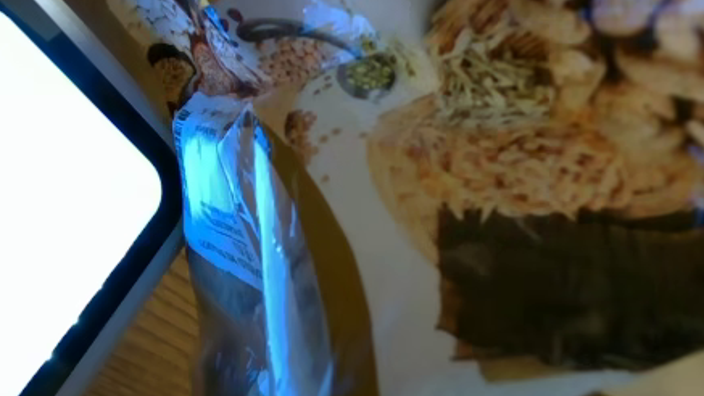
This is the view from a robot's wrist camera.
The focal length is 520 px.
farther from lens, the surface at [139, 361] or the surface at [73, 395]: the surface at [139, 361]
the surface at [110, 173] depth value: 12.4 centimetres
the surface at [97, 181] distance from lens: 12.1 centimetres
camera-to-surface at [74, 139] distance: 11.8 centimetres
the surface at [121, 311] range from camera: 12.8 centimetres
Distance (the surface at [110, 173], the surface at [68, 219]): 1.5 centimetres
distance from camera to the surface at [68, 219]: 11.5 centimetres
